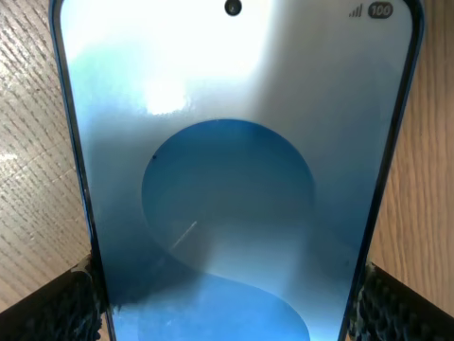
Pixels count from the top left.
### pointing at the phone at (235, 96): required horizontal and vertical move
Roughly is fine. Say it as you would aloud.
Right: zero centimetres / up: six centimetres

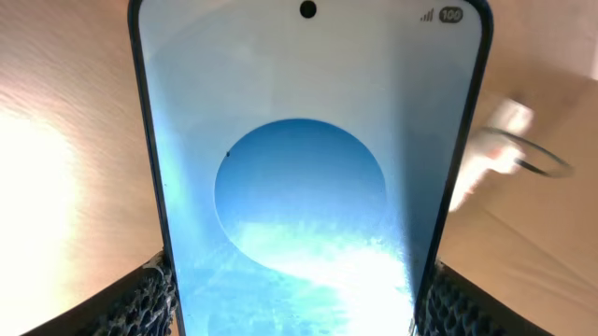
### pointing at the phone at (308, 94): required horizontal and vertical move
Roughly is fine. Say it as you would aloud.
Right: zero centimetres / up: six centimetres

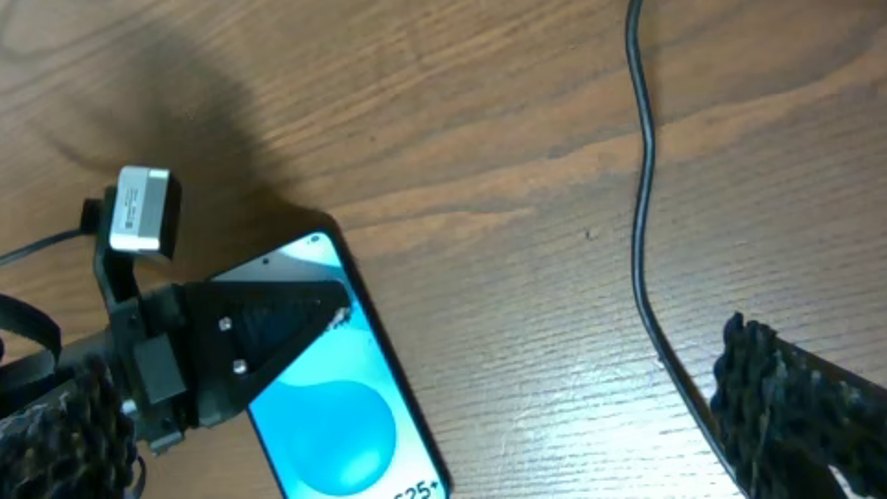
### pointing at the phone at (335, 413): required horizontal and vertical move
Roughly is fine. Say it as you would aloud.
Left: four centimetres / down: seventeen centimetres

